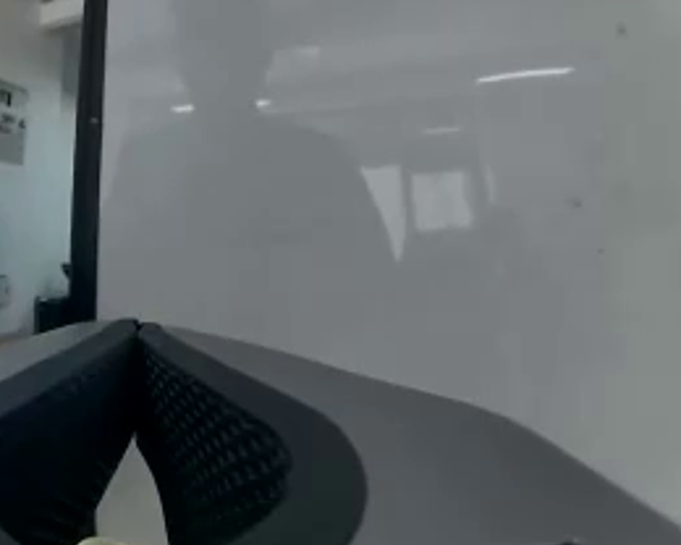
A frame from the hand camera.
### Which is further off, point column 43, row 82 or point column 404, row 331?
Point column 43, row 82

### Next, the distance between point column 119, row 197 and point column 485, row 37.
Approximately 26.3 centimeters

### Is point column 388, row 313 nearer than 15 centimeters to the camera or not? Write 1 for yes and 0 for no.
0

